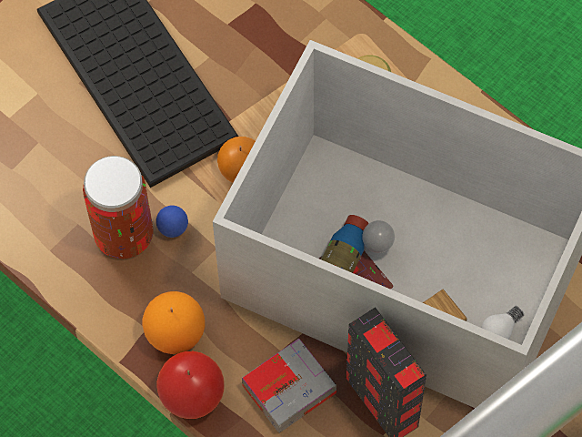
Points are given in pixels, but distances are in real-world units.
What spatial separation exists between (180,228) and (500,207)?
0.398 metres

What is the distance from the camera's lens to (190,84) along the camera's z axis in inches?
97.10

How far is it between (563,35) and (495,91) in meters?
0.176

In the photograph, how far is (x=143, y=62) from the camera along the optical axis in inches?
97.67

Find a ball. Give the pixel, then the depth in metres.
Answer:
(378,236), 2.327 metres

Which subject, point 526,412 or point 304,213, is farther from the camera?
point 304,213

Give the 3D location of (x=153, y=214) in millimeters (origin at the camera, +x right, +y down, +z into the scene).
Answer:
(-173, -5, 2407)

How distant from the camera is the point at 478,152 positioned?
2292 millimetres

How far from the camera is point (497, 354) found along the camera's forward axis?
2.121 meters

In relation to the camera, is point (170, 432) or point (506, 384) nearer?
point (506, 384)

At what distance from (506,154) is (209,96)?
416 mm

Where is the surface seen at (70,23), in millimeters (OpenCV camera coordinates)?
(-288, -255, 2510)

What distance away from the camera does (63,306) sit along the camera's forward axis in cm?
235.5

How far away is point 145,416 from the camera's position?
3.258m

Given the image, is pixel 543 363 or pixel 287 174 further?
pixel 287 174

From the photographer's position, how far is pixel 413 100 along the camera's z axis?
225.4cm

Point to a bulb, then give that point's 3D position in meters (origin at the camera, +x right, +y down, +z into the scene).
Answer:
(503, 322), at (0.254, 0.125, 2.299)

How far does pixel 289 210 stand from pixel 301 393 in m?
0.254

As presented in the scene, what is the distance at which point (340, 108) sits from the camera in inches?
92.69
